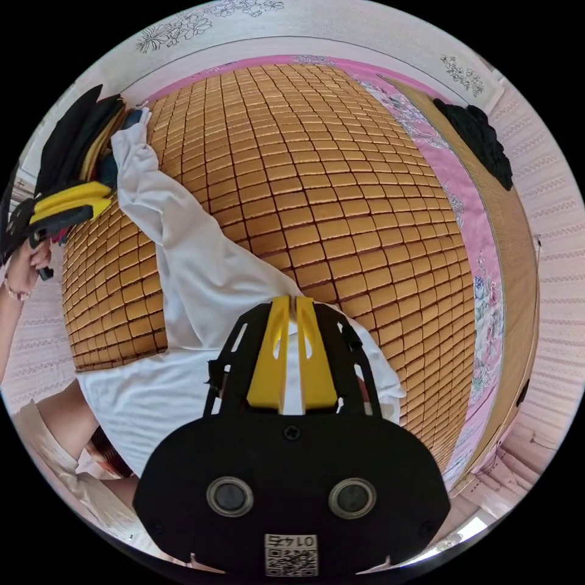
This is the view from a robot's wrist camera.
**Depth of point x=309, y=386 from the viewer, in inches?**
2.5 in.

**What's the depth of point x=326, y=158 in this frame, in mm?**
170 mm.

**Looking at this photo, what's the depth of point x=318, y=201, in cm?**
16.8 cm.

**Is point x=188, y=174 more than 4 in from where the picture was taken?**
Yes.

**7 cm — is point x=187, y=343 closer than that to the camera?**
No.

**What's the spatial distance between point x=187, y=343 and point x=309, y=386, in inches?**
5.5 in.

